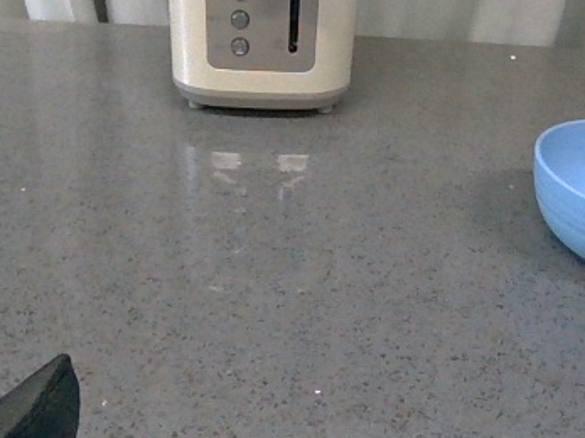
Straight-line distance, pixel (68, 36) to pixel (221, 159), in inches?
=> 13.9 inches
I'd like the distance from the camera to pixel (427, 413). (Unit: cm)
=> 29.1 centimetres
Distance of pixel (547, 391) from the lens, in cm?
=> 30.5 centimetres
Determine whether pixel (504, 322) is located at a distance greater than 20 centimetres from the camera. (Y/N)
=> Y
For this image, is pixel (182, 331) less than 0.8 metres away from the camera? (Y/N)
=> Y
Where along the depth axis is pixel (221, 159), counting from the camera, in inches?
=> 19.5 inches
